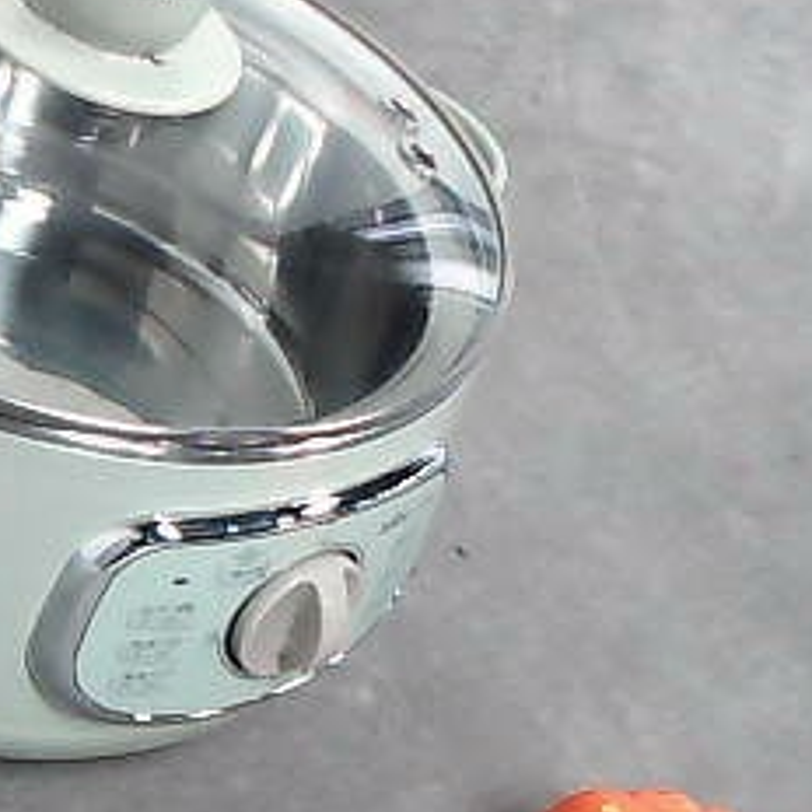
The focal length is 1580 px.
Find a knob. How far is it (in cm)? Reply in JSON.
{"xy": [295, 621], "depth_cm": 39.8}
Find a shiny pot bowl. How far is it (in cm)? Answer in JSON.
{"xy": [22, 306], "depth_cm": 53.3}
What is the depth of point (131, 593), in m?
0.367
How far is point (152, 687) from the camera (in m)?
0.393
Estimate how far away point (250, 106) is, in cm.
48.9
